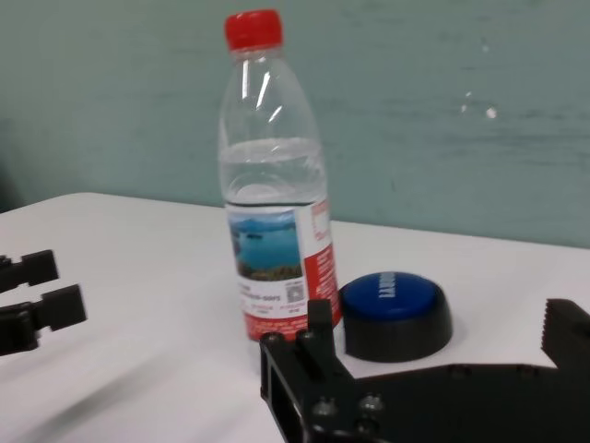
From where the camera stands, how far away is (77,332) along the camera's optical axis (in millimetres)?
469

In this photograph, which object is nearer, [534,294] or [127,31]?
[534,294]

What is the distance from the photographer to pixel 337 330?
1.178ft

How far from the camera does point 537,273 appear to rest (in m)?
0.479

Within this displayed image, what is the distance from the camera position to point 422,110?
56.8cm

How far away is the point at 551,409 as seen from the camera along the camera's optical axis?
10.8cm

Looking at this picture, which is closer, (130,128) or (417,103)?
(417,103)

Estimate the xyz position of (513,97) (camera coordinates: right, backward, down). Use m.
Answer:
(0.191, -0.513, -0.120)

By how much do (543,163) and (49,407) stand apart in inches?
17.71

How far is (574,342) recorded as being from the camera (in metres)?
0.155

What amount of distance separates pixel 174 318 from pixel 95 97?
1.773 ft

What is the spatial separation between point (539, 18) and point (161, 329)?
411 mm

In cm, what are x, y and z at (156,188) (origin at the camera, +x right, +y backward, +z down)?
(-22.8, -86.6, -6.3)

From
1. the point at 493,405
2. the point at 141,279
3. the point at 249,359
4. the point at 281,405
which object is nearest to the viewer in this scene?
the point at 493,405

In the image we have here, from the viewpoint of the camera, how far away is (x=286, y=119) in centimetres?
31.1

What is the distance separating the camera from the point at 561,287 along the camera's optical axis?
0.452 meters

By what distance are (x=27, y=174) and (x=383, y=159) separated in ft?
2.568

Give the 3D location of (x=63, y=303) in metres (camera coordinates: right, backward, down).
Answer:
(-0.116, -0.273, 0.036)

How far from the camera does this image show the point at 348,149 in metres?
0.635

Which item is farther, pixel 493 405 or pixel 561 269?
pixel 561 269

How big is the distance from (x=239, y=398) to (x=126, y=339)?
0.138m

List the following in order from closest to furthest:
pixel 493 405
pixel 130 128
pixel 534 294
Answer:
pixel 493 405 < pixel 534 294 < pixel 130 128

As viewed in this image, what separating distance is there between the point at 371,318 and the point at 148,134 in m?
0.573
